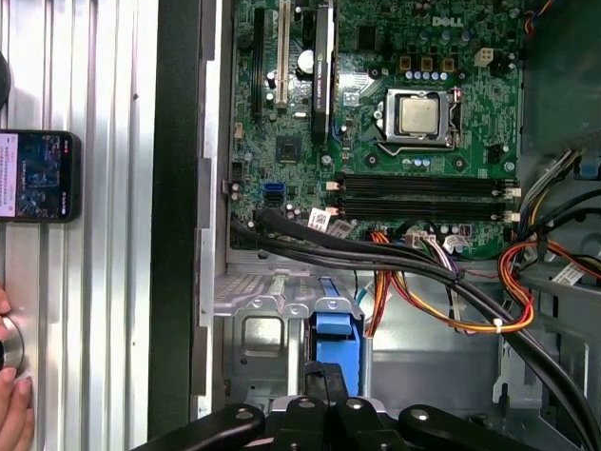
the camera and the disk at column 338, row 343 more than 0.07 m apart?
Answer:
yes
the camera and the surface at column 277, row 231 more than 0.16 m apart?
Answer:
yes
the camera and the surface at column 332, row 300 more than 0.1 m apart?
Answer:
yes
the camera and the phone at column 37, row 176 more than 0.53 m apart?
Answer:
no
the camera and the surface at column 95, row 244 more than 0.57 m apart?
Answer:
no
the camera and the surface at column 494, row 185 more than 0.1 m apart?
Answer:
yes
